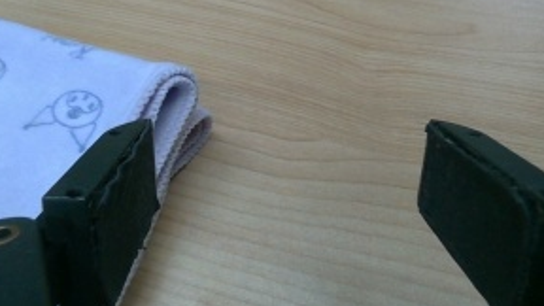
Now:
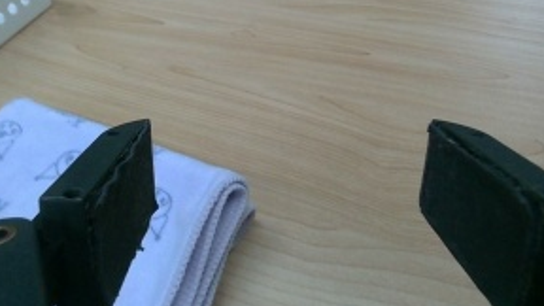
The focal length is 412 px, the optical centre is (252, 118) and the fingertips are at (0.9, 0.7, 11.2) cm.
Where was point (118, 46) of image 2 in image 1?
out of view
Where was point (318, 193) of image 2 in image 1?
[290, 101]
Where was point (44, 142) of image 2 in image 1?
out of view
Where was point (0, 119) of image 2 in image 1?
out of view
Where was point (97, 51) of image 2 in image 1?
out of view
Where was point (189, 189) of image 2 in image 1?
[123, 89]
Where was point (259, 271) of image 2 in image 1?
[217, 190]
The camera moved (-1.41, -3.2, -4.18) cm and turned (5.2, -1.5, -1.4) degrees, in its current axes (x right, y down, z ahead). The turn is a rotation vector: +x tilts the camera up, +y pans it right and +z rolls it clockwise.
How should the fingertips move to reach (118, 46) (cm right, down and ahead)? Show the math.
In image 1: out of view, so can't triangulate
Depth ~ 33.7 cm
Right of the camera = (x - centre x) * depth / focal length = (118 - 252) * 33.7 / 412 = -11.0 cm
Down from the camera = (y - centre y) * depth / focal length = (46 - 118) * 33.7 / 412 = -5.9 cm
Offset = (right, down, depth) - fingertips = (-11.0, -5.9, 33.7) - (0.9, 0.7, 11.2) = (-11.9, -6.6, 22.5) cm
If I closed now, would that point be between the fingertips? no
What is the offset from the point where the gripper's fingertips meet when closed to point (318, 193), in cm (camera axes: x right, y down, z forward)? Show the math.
In image 1: (290, 101)
Lens distortion: small
With the camera's turn undone = (290, 101) rotated by (-5.2, 1.5, 1.4) degrees = (301, 139)
Parallax in y = 139 - 193 = -54 px
Pixels from centre = 139 - 118 = 21 px
Depth = (focal length * move down - pixels from centre * move ahead) / parallax = (412 * (-3.2) - 21 * (-4.18)) / (-54) = (-1318.4 - (-87.78)) / (-54) = -1230.62 / (-54) = 22.8 cm
Right of the camera = (x - centre x) * depth / focal length = (318 - 252) * 22.8 / 412 = 3.7 cm
Down from the camera = (y - centre y) * depth / focal length = (193 - 118) * 22.8 / 412 = 4.2 cm
Offset = (right, down, depth) - fingertips = (3.7, 4.2, 22.8) - (0.9, 0.7, 11.2) = (2.8, 3.5, 11.6) cm
If I closed now, would that point be between the fingertips? no
